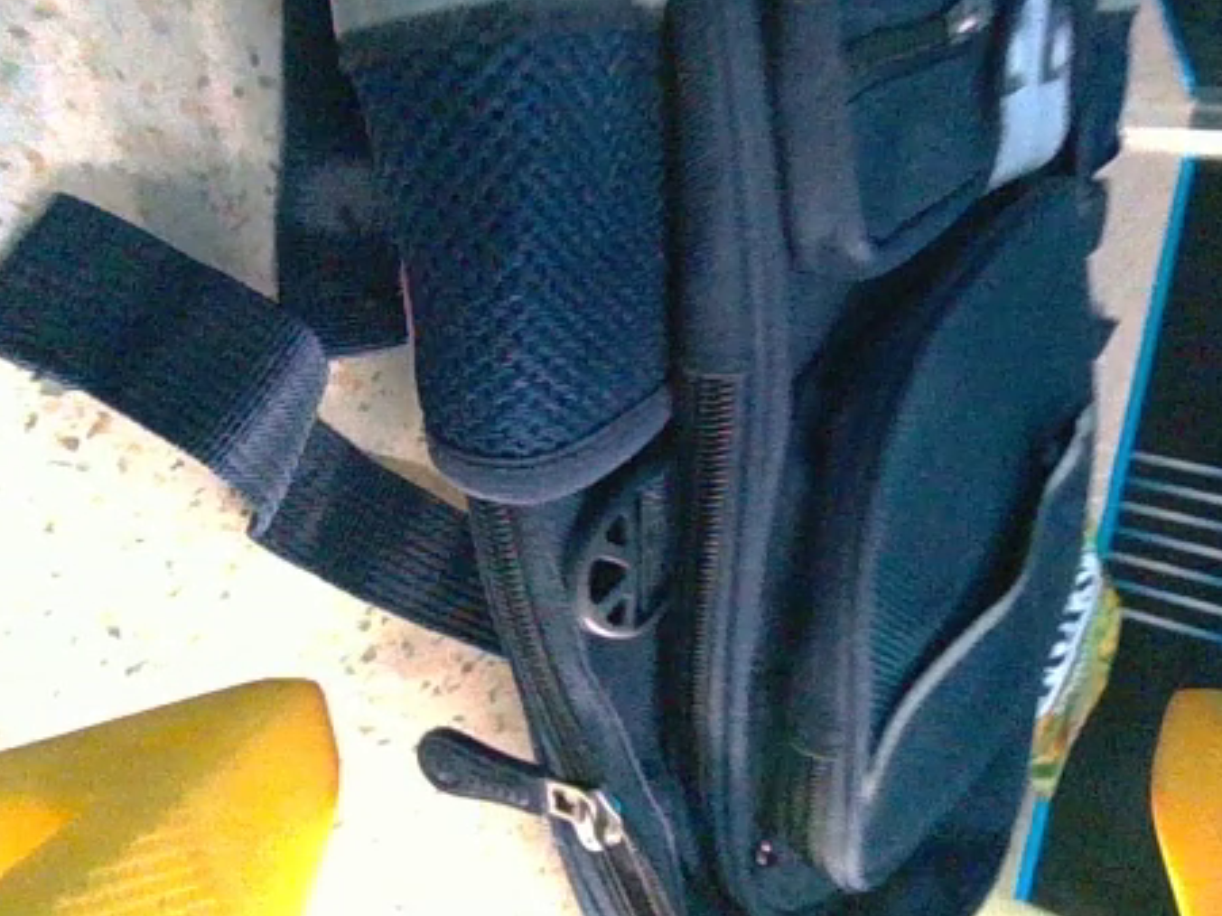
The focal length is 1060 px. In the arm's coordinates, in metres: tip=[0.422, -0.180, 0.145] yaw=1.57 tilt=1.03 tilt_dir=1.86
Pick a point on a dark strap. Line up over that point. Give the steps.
Dark strap: pixel (93, 304)
Spot straight below the gripper: (51, 484)
Offset right in the image ≈ 0.004 m
Offset up in the image ≈ 0.029 m
Image right, in the arm's axes = (cos(yaw), sin(yaw)) = (cos(1.57), sin(1.57)) = (0.001, 1.000)
Image up, in the arm's axes = (-sin(yaw), cos(yaw)) = (-1.000, 0.001)
Move = offset right × image right + offset up × image up = 0.004 × (0.001, 1.000) + 0.029 × (-1.000, 0.001) = (-0.029, 0.004) m
Target = tip + move = (0.422, -0.180) + (-0.029, 0.004) = (0.393, -0.176) m
Length of the move = √((-0.029)² + 0.004²) = 0.029 m
Lined up to begin with (within 0.02 m)? 0.029 ≥ 0.02, so no
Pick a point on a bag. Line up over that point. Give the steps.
Bag: pixel (708, 20)
Spot straight below the gripper: (51, 484)
Offset right in the image ≈ 0.067 m
Offset up in the image ≈ 0.068 m
Image right, in the arm's axes = (cos(yaw), sin(yaw)) = (cos(1.57), sin(1.57)) = (0.001, 1.000)
Image up, in the arm's axes = (-sin(yaw), cos(yaw)) = (-1.000, 0.001)
Move = offset right × image right + offset up × image up = 0.067 × (0.001, 1.000) + 0.068 × (-1.000, 0.001) = (-0.068, 0.067) m
Target = tip + move = (0.422, -0.180) + (-0.068, 0.067) = (0.354, -0.113) m
Length of the move = √((-0.068)² + 0.067²) = 0.095 m
Lined up to begin with (within 0.02 m)? 0.095 ≥ 0.02, so no
